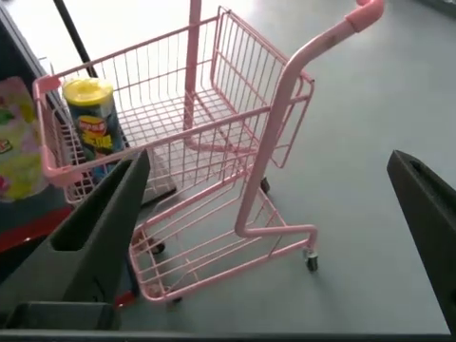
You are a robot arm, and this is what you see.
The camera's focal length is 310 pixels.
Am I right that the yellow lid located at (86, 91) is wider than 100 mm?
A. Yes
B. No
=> B. No
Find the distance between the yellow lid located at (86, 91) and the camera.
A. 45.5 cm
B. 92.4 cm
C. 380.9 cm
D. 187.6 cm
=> A. 45.5 cm
